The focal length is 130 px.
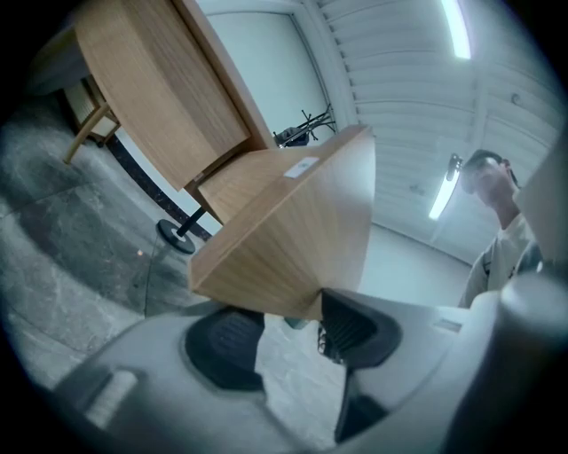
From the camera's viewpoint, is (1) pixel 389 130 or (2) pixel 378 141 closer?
(1) pixel 389 130

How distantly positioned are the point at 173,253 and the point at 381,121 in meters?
2.975

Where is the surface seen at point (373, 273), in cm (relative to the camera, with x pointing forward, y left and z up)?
(262.9, -182.4, -113.1)

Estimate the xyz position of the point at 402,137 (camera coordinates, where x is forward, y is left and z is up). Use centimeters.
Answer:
(159.1, -181.8, 140.6)

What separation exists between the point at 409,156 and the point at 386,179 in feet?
2.318

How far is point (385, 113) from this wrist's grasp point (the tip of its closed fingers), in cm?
270.7

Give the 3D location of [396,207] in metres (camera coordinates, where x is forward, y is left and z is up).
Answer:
(2.627, -2.414, 0.354)

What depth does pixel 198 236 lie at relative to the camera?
3.452 ft

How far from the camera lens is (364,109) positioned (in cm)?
166.8

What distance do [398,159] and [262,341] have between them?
3032 millimetres

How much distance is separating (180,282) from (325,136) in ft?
7.977

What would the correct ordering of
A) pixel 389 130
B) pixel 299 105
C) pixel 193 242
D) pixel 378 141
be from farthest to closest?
pixel 378 141, pixel 389 130, pixel 299 105, pixel 193 242

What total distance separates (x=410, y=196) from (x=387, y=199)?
0.544 meters

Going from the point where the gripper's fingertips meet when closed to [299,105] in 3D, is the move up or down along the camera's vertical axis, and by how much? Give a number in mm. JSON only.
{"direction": "up", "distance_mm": 1612}

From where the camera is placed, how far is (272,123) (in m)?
1.319

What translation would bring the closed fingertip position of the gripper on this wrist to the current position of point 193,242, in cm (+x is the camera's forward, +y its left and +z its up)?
(75.4, 73.6, -9.1)

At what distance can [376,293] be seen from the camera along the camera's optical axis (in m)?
2.359

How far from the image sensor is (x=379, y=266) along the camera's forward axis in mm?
2656

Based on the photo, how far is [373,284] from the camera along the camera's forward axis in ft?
8.208

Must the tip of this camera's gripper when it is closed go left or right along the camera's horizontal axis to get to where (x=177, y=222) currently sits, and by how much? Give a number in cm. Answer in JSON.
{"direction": "left", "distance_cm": 91.3}

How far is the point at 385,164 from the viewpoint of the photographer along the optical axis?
216.5 centimetres

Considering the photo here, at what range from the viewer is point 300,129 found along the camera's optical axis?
3.394ft

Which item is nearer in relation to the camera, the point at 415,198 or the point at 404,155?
the point at 404,155

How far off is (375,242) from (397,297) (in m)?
1.387

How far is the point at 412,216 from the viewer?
2.399 meters

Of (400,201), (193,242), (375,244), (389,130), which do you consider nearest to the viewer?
(193,242)

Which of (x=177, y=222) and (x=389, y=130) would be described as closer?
(x=177, y=222)
